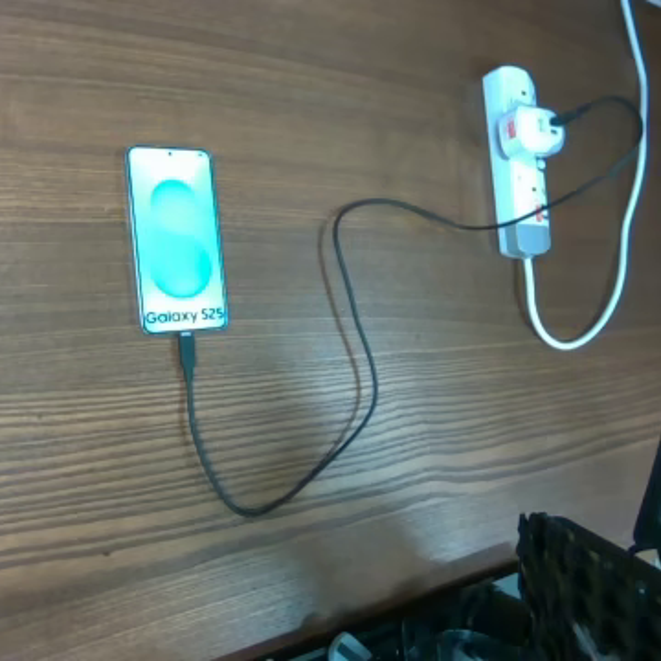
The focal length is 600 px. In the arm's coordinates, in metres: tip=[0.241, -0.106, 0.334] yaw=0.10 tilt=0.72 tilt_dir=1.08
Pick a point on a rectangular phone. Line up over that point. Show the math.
Rectangular phone: at (169, 173)
Where the gripper would land: (25, 434)
Offset right in the image ≈ 0.096 m
Offset up in the image ≈ 0.202 m
Image right, in the arm's axes = (cos(yaw), sin(yaw)) = (cos(0.10), sin(0.10)) = (0.995, 0.100)
Image up, in the arm's axes = (-sin(yaw), cos(yaw)) = (-0.100, 0.995)
Move = offset right * image right + offset up * image up = 0.096 * (0.995, 0.100) + 0.202 * (-0.100, 0.995) = (0.075, 0.211) m
Target = tip + move = (0.241, -0.106) + (0.075, 0.211) = (0.316, 0.105) m
Distance to move = sqrt(0.075^2 + 0.211^2) = 0.224 m
Lined up already (within 0.02 m)? 0.224 >= 0.02, so no
